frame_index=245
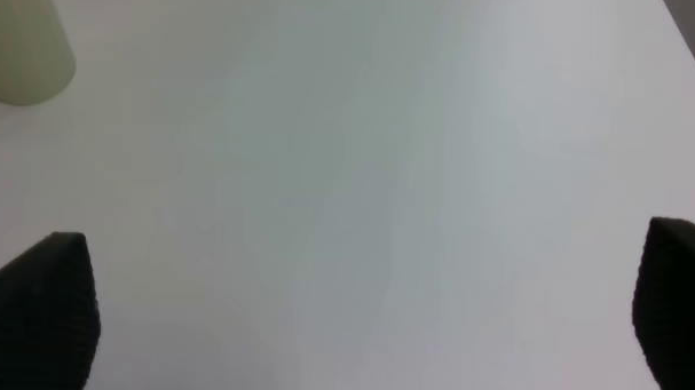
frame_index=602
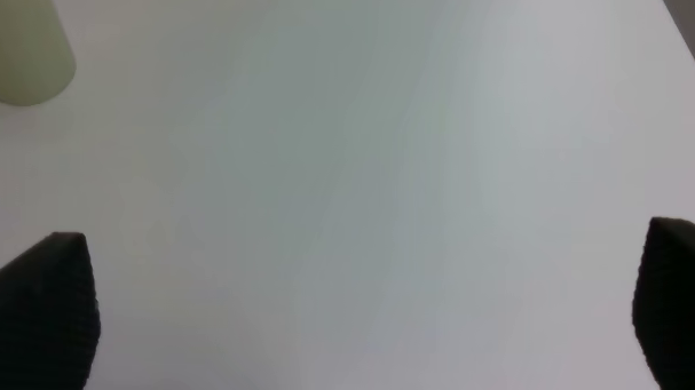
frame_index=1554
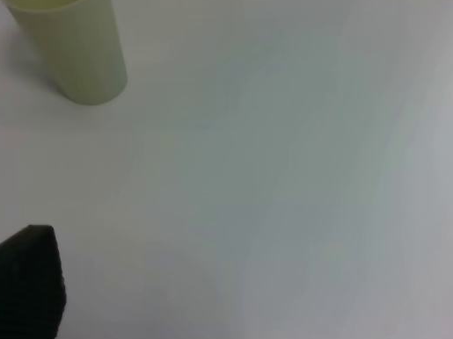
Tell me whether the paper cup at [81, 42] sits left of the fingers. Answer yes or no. yes
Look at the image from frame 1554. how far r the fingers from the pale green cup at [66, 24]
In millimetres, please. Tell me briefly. My estimate: 301 millimetres.
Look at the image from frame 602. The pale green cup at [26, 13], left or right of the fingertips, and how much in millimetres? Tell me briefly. Estimate: 173 millimetres to the left.
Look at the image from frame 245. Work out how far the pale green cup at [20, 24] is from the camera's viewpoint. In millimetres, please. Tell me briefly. Depth: 385 millimetres.
